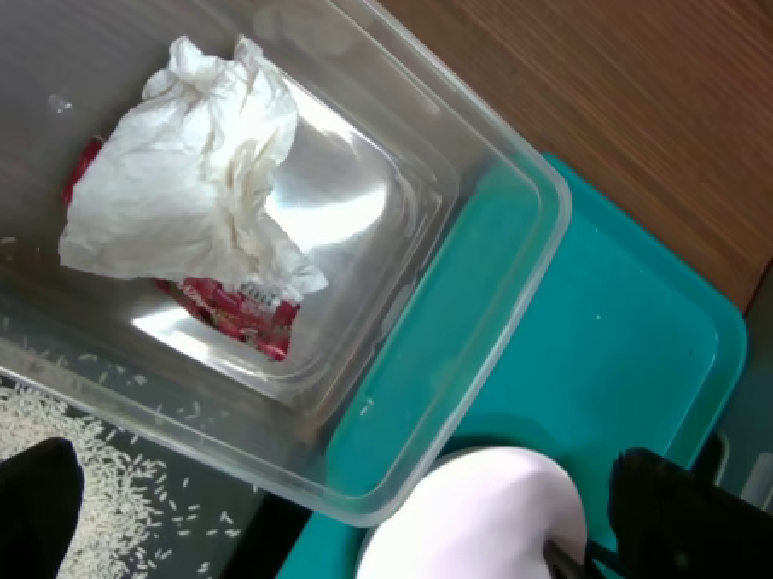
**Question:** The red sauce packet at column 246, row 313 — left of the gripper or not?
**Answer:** yes

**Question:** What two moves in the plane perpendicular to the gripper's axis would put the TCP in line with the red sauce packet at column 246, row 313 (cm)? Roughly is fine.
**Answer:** left: 5cm, down: 7cm

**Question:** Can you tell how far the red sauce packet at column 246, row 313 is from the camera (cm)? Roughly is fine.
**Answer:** approximately 28cm

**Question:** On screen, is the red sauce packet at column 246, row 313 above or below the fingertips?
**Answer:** above

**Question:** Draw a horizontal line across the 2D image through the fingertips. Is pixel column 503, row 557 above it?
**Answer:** no

